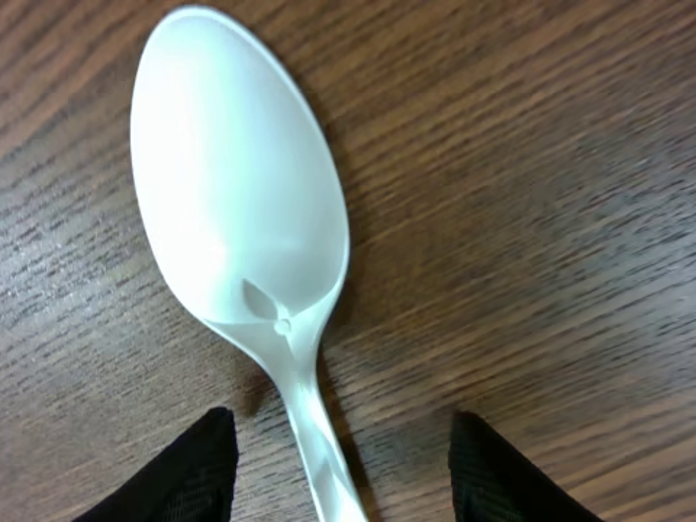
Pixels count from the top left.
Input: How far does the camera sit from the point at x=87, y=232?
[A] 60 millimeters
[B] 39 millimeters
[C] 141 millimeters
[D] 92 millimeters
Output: D
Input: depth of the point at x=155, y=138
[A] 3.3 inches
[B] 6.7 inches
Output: A
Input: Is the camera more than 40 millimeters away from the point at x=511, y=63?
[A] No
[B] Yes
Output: B
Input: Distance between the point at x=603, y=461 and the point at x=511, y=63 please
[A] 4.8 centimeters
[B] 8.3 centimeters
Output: B
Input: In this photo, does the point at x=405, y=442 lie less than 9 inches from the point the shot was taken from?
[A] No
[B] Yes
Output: B
